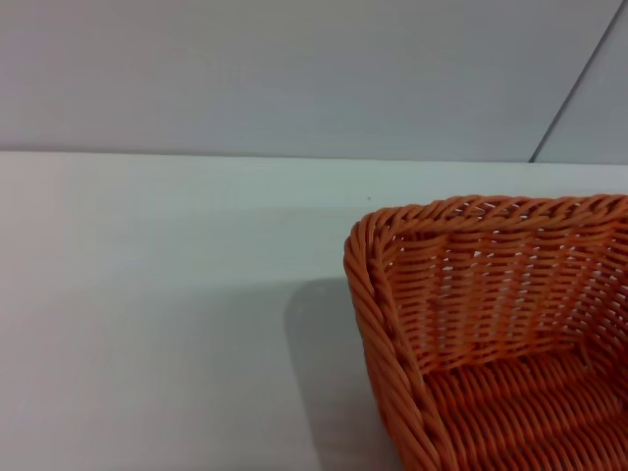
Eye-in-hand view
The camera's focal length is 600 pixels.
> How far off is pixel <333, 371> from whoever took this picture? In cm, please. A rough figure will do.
around 33 centimetres
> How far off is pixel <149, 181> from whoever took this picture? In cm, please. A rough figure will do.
around 40 centimetres
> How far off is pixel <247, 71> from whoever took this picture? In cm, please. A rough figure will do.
around 37 centimetres
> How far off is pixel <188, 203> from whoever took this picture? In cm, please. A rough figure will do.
around 39 centimetres
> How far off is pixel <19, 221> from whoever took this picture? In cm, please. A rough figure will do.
around 36 centimetres
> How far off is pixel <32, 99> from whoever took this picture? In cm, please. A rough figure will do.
around 37 centimetres
